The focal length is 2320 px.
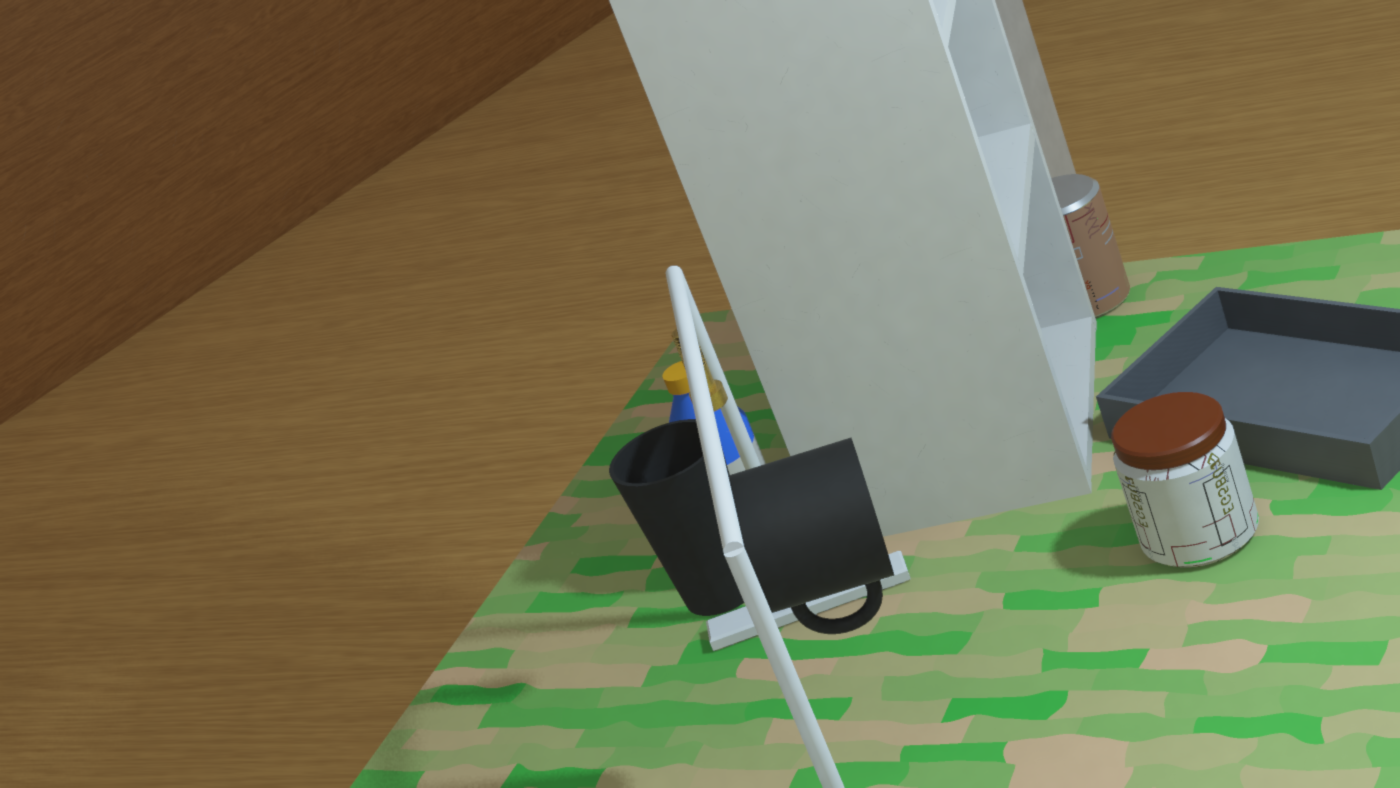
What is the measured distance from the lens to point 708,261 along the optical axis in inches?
154.53

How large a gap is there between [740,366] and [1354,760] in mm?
867

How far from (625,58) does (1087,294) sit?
10.198 ft

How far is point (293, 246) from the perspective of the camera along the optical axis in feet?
15.47

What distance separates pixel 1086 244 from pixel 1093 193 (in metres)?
0.04

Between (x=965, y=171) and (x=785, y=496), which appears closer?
(x=785, y=496)

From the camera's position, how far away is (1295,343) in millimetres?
1850

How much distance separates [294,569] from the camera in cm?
349.5

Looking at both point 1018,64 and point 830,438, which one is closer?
point 830,438

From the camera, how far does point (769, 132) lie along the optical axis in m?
1.66

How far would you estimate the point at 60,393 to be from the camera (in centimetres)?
446.9

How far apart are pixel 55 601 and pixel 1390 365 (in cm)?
249.4

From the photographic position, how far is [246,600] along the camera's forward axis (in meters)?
3.46

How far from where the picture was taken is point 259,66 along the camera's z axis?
4.71 meters

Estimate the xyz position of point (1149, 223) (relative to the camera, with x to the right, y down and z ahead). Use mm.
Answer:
(674, -256, 3475)

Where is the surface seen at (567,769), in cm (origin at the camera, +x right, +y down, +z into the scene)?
(-9.8, 27.6, 170.7)

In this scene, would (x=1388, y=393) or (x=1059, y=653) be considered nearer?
(x=1059, y=653)
